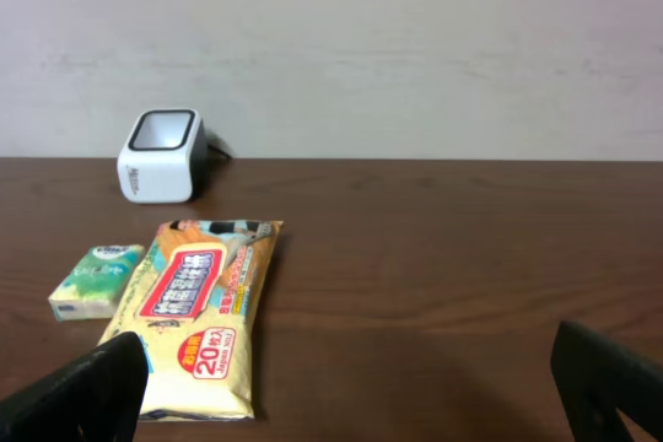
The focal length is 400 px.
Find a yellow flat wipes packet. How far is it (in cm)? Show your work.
Pixel: (204, 312)
Opposite edges: (118, 306), (252, 327)
Size in the image = sqrt((252 - 118)^2 + (327 - 306)^2) = 136 px
Physical size: about 10.1 cm
Distance = focal length * physical size / size in the image = 400 * 10.1 / 136 = 29.7 cm
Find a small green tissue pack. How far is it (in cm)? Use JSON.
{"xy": [97, 276], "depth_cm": 33.1}
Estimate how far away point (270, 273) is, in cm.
37.7
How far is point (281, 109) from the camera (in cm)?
57.4
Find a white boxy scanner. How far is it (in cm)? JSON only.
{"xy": [163, 155], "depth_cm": 46.9}
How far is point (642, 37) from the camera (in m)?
0.503
